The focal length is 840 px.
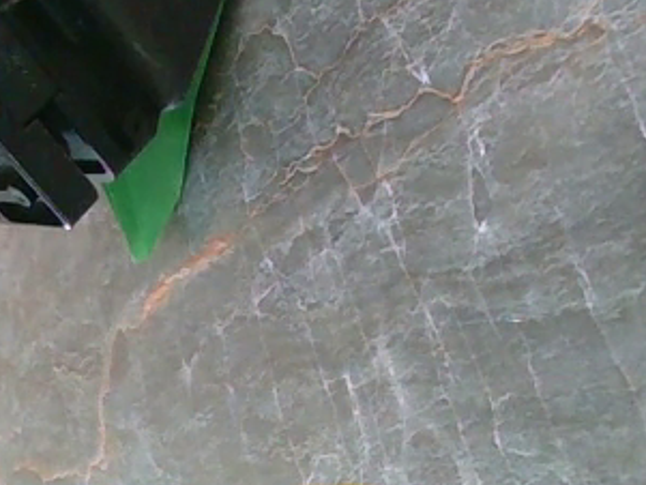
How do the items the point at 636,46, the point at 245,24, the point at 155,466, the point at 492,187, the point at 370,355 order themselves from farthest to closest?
the point at 155,466 → the point at 245,24 → the point at 370,355 → the point at 492,187 → the point at 636,46

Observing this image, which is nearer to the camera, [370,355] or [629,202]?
[629,202]

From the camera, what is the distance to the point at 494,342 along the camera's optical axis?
14.3cm

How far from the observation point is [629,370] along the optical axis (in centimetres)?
12.2

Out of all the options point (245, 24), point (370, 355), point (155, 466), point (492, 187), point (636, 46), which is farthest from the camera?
point (155, 466)

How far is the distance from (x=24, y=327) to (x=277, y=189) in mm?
179

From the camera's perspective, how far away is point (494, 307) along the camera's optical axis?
142 millimetres

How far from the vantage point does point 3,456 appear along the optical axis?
0.351 m

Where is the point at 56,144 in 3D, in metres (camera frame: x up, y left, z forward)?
(0.020, 0.053, 0.168)

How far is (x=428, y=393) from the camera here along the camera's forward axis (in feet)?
0.510

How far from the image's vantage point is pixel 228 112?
0.207m

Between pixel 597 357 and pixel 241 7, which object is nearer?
pixel 597 357

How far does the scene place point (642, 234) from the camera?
0.393 feet

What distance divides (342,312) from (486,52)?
0.202ft

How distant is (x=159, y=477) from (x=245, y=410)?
0.172ft

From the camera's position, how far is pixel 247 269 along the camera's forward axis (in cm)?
20.2

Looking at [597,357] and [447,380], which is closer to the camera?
[597,357]

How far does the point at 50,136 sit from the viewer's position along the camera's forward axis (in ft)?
0.549

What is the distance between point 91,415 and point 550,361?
188mm

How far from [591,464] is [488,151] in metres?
0.053

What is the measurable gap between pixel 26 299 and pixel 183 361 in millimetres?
124

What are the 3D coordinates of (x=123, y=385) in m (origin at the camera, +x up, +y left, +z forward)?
(-0.043, 0.061, 0.259)

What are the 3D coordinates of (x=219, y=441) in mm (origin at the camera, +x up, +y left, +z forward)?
(-50, 26, 214)
